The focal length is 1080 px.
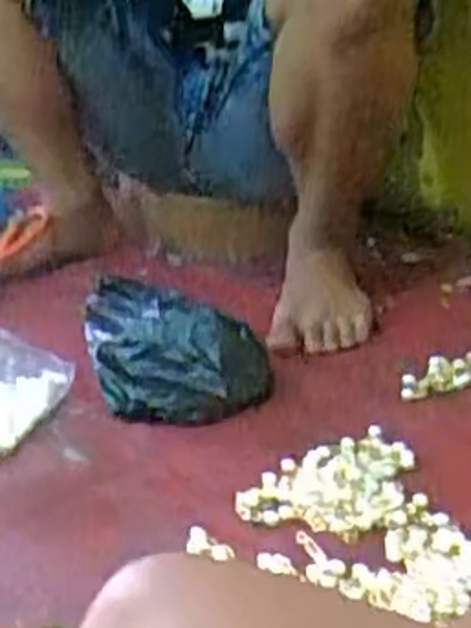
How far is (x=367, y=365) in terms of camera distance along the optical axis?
3.910 feet

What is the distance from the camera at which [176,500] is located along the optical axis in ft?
3.07

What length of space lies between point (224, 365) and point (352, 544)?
28.6cm

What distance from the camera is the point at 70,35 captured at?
5.061 feet

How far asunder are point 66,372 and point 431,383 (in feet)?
1.25

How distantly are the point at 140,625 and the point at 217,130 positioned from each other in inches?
37.25

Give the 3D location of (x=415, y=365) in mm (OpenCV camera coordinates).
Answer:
(190, 57, 1186)

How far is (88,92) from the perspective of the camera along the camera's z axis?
63.39 inches

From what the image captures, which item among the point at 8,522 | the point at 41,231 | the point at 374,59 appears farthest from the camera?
the point at 41,231

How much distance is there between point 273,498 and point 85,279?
24.19 inches

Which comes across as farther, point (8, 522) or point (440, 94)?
point (440, 94)

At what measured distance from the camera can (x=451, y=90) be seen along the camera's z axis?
138.3cm

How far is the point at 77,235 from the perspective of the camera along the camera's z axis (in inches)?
58.53

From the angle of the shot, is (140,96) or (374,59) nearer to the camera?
(374,59)

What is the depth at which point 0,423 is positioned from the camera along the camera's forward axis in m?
1.03

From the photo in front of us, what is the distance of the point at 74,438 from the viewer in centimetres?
102.0

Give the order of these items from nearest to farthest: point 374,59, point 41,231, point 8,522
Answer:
point 8,522, point 374,59, point 41,231

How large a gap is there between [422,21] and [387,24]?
0.05m

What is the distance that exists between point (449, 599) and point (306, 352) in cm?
43.0

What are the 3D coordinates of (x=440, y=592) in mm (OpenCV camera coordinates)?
(153, 207, 804)

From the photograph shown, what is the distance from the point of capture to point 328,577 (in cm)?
82.2

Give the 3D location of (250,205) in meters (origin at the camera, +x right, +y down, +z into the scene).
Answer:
(0.018, -0.148, 1.571)
